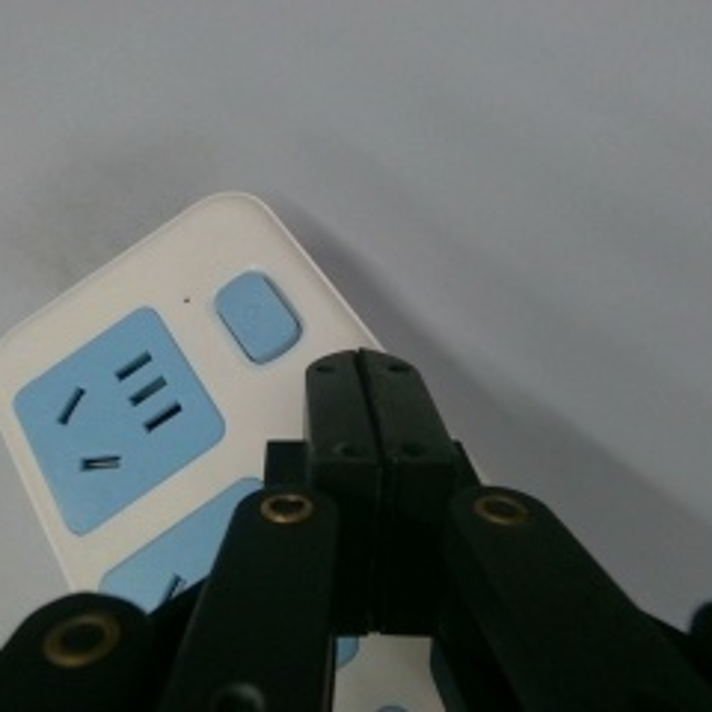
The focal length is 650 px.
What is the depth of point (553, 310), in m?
0.141
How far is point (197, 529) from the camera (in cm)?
11.0
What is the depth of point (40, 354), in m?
0.131
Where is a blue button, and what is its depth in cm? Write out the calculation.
Location: (256, 315)
Edges: (233, 333), (284, 297)
Size in the image = sqrt((284 - 233)^2 + (333 - 297)^2) = 62 px
Real size: about 1.2 cm
Distance from the camera = focal length * real size / size in the image = 650 * 1.2 / 62 = 12.6 cm
